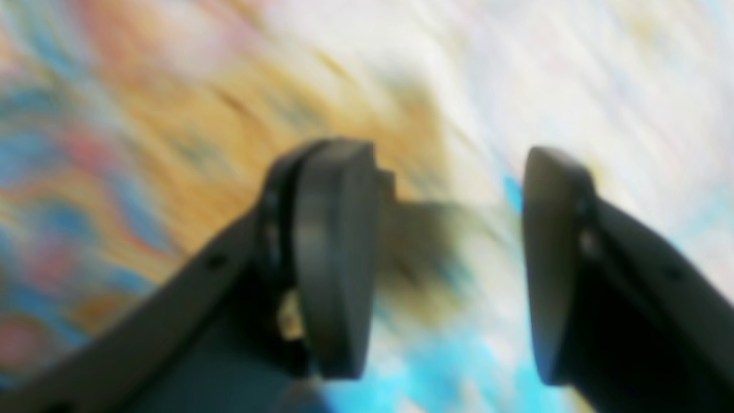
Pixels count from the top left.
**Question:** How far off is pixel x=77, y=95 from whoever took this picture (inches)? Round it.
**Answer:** About 6 in.

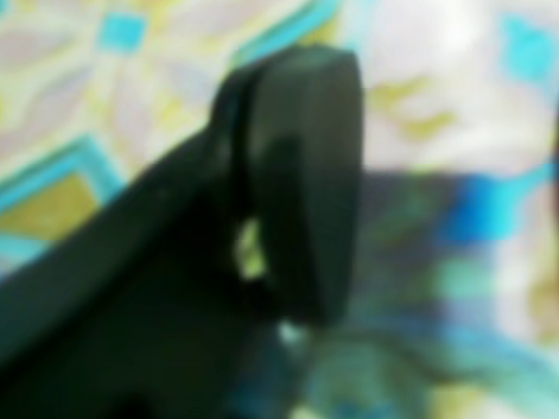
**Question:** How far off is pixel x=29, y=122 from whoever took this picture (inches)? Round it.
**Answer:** About 5 in.

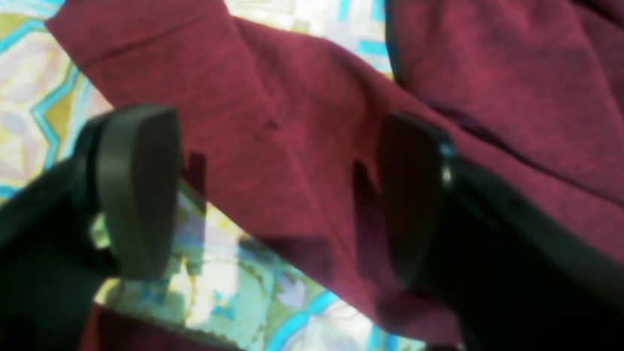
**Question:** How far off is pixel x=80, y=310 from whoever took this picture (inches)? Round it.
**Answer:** About 3 in.

